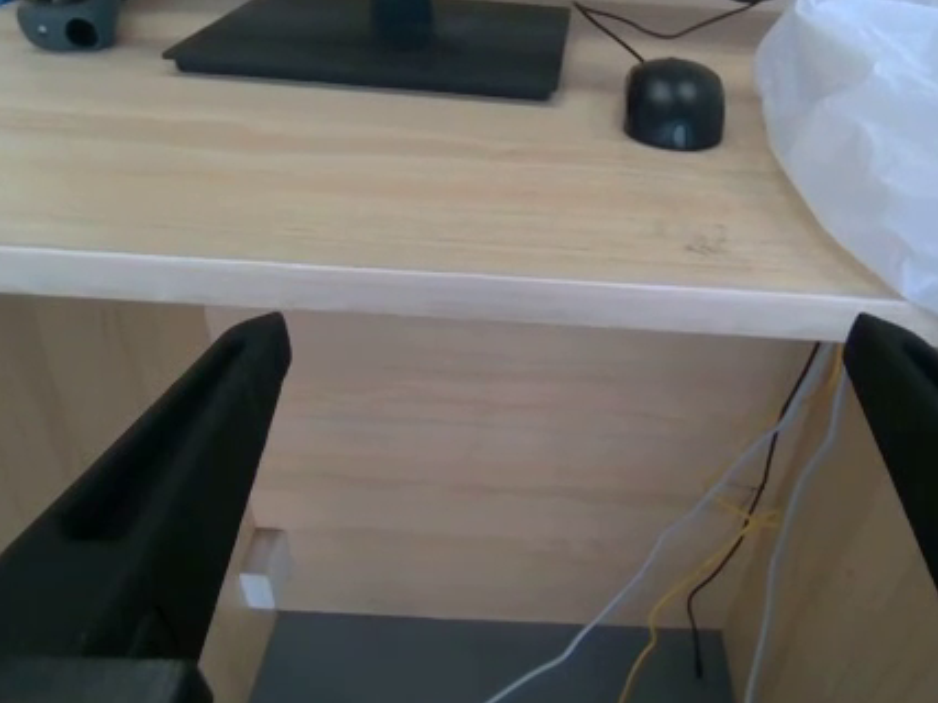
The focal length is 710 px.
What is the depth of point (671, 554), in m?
1.009
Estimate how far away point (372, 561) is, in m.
1.049
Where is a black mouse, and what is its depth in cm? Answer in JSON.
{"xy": [675, 113], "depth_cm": 35.7}
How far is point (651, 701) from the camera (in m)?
1.036
